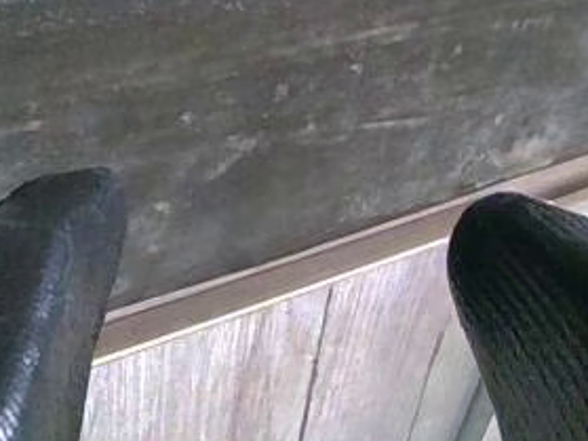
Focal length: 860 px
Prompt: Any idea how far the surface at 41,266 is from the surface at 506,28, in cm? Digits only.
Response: 13.8

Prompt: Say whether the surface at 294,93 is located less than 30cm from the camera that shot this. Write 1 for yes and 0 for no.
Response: 1

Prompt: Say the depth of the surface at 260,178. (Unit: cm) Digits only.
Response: 17.5

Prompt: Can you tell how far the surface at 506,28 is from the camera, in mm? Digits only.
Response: 186

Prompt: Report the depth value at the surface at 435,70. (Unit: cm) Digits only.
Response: 18.2

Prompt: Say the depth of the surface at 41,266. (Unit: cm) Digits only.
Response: 7.4

